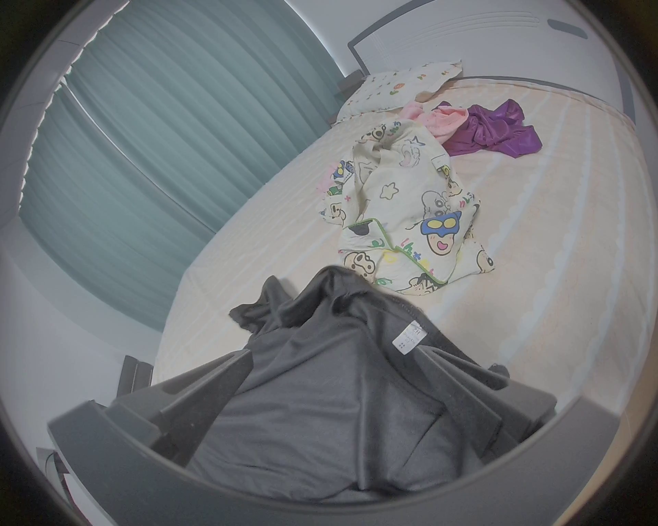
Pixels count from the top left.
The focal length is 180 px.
**What's the straight distance from the point at (398,344) over to the point at (171,282) in mm?**
About 2135 mm.

**how far the point at (238,340) from the point at (443,396)
(in mm)**
About 349 mm.

**Find the distance between the point at (398,344) and the camera. (in mm)**
About 162 mm.

**Looking at this photo, would you say the point at (170,248) is nearer to the camera than the point at (238,340)? Write 1 for yes and 0 for no.**
0

**Range to the point at (171,282) in mm?**
About 1460 mm.

**The point at (443,396) and the point at (396,124): which of them is farther from the lens?**
The point at (396,124).

